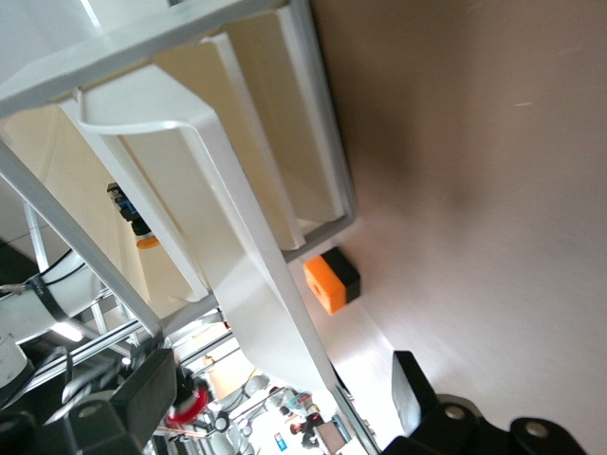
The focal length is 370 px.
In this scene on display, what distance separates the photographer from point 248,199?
22.1 centimetres

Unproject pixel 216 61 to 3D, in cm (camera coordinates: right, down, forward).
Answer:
(-8.2, -15.6, 33.5)

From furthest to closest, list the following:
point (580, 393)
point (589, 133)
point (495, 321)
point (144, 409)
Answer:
point (495, 321) > point (580, 393) > point (589, 133) > point (144, 409)

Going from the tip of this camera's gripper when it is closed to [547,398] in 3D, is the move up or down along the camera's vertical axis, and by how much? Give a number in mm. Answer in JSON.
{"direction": "down", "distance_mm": 82}

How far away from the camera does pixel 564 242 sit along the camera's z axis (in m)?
0.22

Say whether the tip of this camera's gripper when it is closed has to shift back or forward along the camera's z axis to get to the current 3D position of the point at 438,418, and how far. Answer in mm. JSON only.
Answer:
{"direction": "back", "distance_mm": 61}

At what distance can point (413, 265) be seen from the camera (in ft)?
1.36

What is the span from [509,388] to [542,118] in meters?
0.28

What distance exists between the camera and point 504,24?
190 mm

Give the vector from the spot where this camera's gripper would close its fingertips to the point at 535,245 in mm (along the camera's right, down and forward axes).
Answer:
(163, -53, 79)

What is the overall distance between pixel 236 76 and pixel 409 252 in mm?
254

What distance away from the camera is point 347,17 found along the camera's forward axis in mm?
301

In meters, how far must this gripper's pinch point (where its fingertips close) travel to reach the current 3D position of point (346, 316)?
0.67

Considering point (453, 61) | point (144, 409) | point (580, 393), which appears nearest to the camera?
point (144, 409)

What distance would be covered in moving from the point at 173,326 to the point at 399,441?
15.23 inches

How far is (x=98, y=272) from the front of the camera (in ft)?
1.17

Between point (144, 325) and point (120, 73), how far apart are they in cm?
26.0

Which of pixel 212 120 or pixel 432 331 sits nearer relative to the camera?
pixel 212 120

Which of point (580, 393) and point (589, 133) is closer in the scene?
point (589, 133)

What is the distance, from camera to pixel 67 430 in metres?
0.10

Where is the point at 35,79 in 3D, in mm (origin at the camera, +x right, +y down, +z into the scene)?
(-218, -123, 293)

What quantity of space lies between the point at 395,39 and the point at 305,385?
12.36 inches

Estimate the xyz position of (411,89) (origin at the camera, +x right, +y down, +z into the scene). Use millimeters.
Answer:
(79, -107, 276)

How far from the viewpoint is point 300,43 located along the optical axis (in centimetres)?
35.0

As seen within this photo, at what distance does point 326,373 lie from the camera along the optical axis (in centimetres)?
34.8

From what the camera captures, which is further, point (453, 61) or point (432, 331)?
point (432, 331)

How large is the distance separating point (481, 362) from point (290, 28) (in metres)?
0.39
